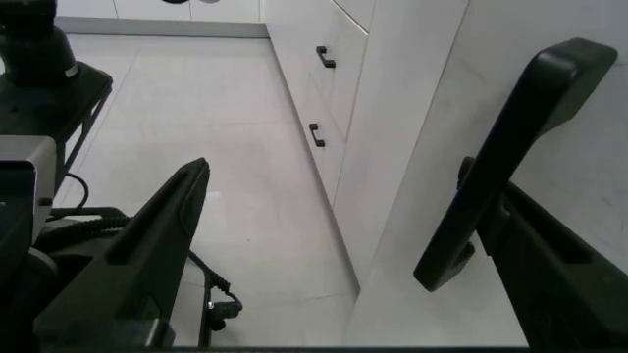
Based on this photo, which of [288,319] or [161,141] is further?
[161,141]

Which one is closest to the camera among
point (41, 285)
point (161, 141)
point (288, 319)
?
point (41, 285)

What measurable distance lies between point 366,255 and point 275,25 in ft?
4.408

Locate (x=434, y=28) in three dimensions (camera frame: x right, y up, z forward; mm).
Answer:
(137, 163, 355)

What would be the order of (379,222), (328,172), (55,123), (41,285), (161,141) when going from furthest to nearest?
(161,141) → (328,172) → (379,222) → (55,123) → (41,285)

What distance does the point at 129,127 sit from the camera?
119.5 centimetres

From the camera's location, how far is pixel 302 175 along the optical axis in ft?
3.490

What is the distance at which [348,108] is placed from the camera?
2.128 feet

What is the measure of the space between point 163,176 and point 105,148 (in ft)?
0.893

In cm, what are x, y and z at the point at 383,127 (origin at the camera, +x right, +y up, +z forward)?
(11.2, 7.3, 50.0)

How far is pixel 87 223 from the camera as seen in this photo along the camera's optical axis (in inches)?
22.24

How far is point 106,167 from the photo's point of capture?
1.032 m

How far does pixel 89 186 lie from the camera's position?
96.5 cm

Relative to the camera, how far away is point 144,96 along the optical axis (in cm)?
136.4

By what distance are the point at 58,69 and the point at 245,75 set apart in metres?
1.150

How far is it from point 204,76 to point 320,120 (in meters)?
0.889

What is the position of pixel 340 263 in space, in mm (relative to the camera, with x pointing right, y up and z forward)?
(76, -227, 821)

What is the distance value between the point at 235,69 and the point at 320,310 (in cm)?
127.6

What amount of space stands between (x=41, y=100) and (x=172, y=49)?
1.456m

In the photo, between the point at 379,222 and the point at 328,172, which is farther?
the point at 328,172

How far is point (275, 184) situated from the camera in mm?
1026

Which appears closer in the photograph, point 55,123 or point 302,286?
point 55,123

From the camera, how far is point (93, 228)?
0.564m
